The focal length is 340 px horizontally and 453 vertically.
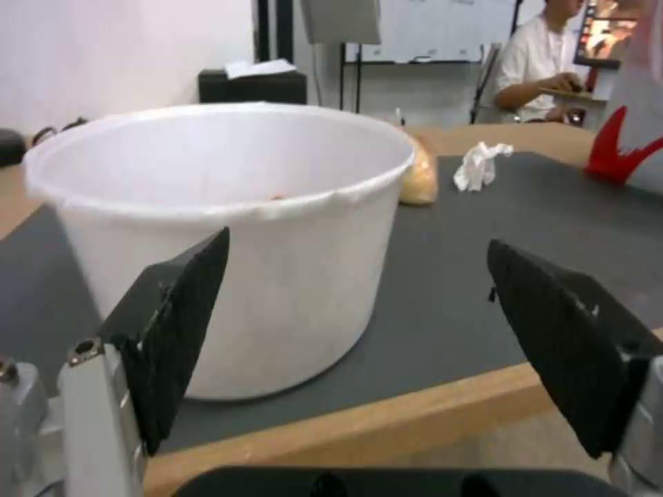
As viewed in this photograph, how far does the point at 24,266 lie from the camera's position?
28.8 cm

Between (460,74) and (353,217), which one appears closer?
(353,217)

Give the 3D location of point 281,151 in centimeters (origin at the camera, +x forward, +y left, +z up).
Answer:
(33.6, 5.2, 7.3)

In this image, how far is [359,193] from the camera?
0.165 meters

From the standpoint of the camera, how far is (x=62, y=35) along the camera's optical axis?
63.1 cm

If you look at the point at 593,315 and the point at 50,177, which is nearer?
the point at 593,315

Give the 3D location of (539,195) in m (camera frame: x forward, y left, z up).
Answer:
(0.458, -0.282, 0.055)

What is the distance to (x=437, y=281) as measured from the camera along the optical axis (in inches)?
11.69

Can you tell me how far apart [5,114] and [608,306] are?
920mm

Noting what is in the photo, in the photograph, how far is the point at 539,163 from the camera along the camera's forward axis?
23.13 inches

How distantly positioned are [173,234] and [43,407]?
0.076m

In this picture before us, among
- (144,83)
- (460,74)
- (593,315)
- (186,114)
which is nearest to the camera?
(593,315)

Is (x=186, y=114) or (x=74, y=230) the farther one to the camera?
(x=186, y=114)

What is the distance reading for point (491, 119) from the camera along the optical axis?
2133 millimetres

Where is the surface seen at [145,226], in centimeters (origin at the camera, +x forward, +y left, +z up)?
(14.2, 8.0, 0.7)

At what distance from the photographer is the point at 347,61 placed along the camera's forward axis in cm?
272.6

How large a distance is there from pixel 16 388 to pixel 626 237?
0.469 meters

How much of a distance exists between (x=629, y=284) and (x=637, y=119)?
30.5cm

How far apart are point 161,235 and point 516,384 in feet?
0.699

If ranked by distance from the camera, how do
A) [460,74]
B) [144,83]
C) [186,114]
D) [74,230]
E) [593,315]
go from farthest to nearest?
[460,74]
[144,83]
[186,114]
[74,230]
[593,315]

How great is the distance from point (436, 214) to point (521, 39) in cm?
208.6

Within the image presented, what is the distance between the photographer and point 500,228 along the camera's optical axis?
377mm

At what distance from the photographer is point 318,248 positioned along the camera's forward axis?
17.0 cm
